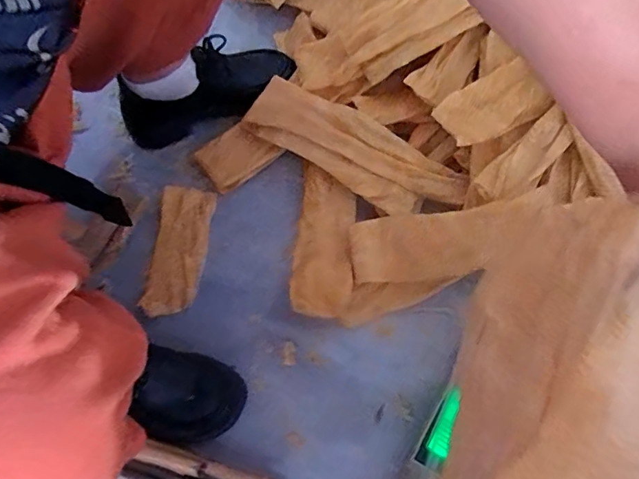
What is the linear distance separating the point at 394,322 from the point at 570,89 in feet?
1.26

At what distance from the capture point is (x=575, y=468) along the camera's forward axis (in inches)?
7.44

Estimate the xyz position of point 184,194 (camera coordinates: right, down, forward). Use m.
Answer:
(-0.180, -0.061, 0.651)

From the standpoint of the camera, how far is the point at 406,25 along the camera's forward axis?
59.7cm

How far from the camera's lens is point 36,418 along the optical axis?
0.18m

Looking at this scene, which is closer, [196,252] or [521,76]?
[521,76]

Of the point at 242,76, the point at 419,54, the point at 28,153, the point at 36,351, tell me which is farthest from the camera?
the point at 242,76

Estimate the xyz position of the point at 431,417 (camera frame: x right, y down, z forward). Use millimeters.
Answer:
(128, 204, 523)

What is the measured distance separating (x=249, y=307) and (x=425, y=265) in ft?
0.76

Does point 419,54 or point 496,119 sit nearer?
point 496,119

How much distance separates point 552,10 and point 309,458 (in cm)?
50.6

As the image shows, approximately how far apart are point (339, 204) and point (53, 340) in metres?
0.42

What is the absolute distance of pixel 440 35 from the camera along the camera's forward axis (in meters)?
0.58

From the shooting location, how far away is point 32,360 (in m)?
0.20

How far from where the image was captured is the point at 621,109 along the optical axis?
22.8 centimetres

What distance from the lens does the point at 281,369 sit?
1.869 ft

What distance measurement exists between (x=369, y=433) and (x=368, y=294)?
16.2 centimetres

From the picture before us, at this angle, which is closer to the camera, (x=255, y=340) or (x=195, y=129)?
(x=255, y=340)

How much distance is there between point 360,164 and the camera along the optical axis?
2.011 ft

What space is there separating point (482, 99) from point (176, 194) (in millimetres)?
415

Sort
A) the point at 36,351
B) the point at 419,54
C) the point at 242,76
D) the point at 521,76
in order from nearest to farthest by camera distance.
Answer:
the point at 36,351, the point at 521,76, the point at 419,54, the point at 242,76

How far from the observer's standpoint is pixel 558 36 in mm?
224

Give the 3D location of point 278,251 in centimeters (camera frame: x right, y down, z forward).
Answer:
(-5.4, 1.6, 63.3)
